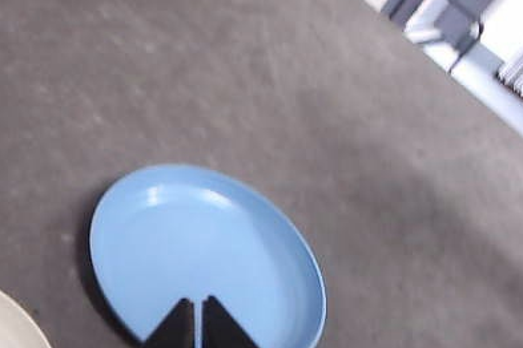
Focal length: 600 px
Tell me the along-axis distance from the gripper's tips to the blue plate at pixel column 202, row 255. [mm] Answer: 344 millimetres
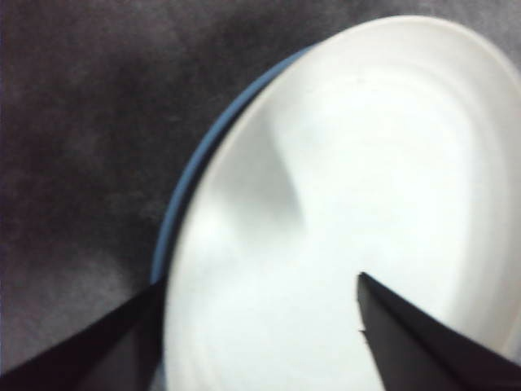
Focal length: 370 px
Tell me the along-axis distance from the gripper's tips to the thin blue plate at pixel column 182, row 187. [mm] Answer: 29 millimetres
